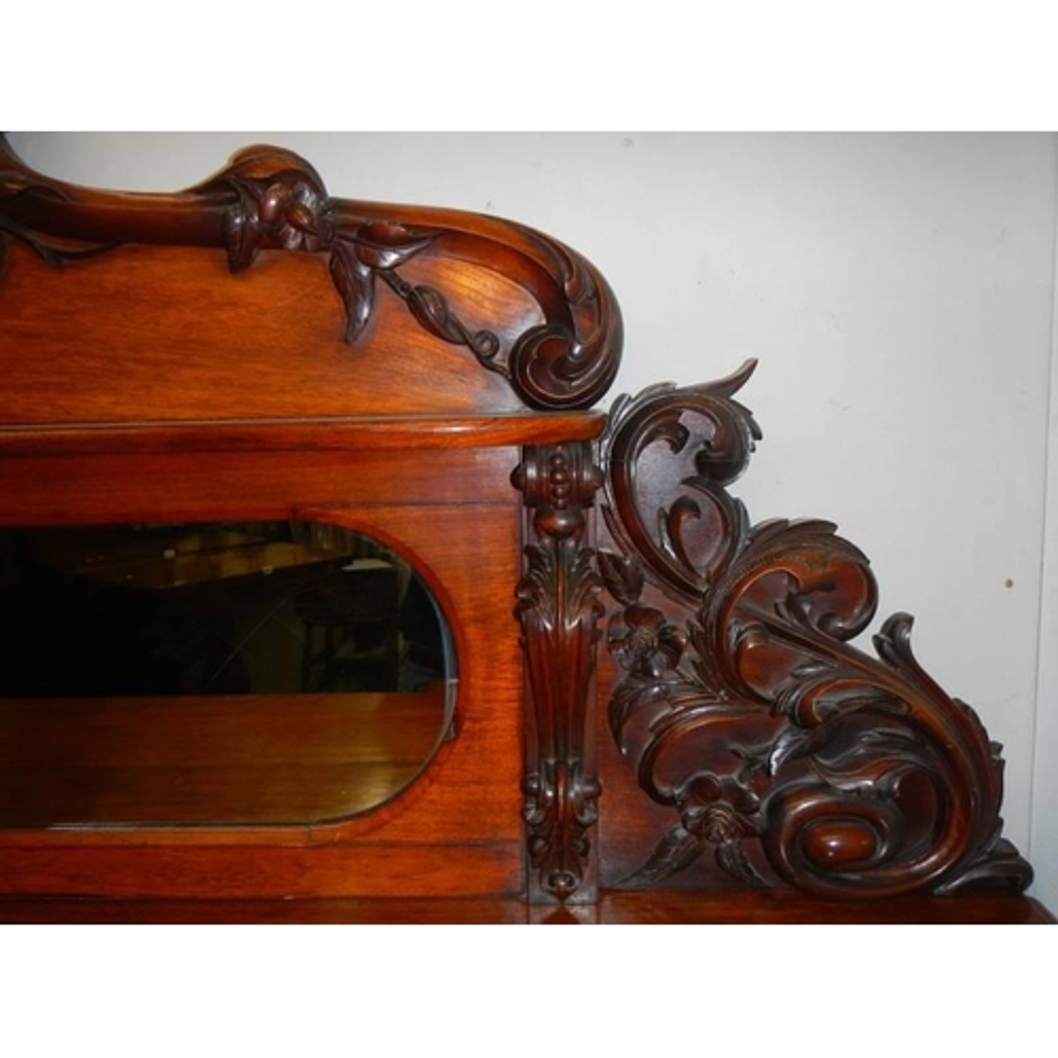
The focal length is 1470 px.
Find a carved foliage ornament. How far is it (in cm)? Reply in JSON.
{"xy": [777, 682], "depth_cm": 118.6}
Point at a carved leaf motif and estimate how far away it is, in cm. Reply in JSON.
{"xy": [352, 288], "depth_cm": 114.0}
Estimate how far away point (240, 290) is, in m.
1.16
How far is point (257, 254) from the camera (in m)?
1.15
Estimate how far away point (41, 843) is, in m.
1.22
